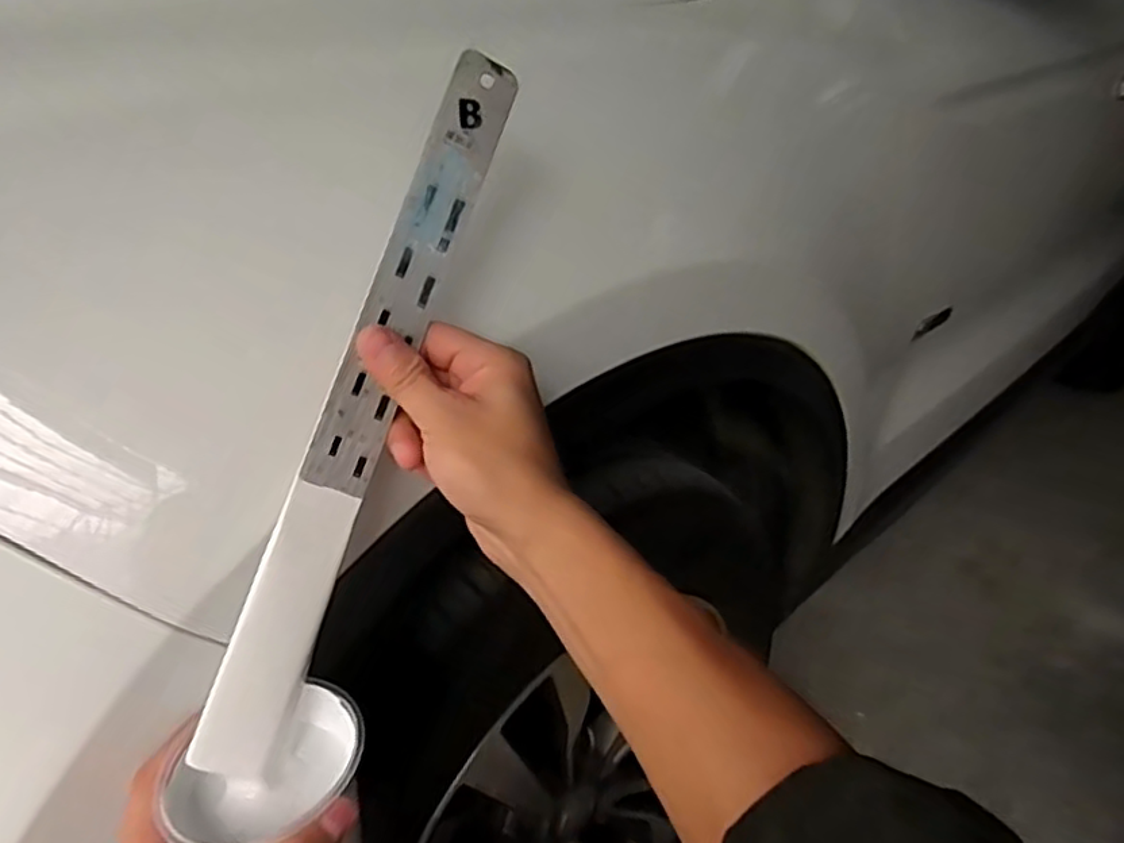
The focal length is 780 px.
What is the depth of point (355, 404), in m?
0.353
